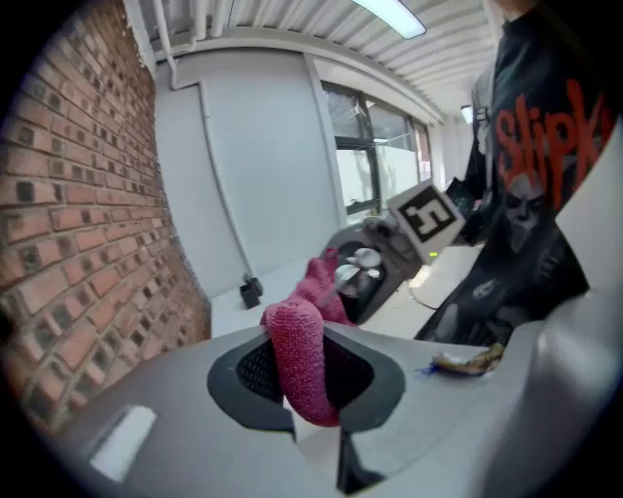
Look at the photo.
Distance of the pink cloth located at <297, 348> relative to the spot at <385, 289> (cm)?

About 14.2 centimeters.

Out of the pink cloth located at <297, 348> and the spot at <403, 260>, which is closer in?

The pink cloth located at <297, 348>.

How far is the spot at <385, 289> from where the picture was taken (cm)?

About 17.6 centimeters.

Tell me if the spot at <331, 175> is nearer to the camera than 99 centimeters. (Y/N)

N.

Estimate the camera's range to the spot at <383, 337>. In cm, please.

About 7.4 centimeters.

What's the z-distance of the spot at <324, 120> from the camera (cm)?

About 106.6 centimeters.

